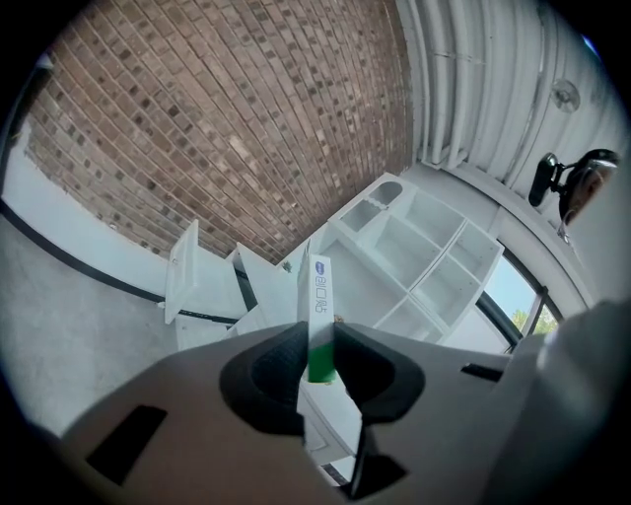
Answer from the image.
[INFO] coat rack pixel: No coat rack visible
[INFO] depth at the box at <317, 297>: 4.4 inches
[INFO] the spot at <442, 160> distance from lens: 42.4 inches
[INFO] the spot at <387, 139> depth estimate: 39.5 inches
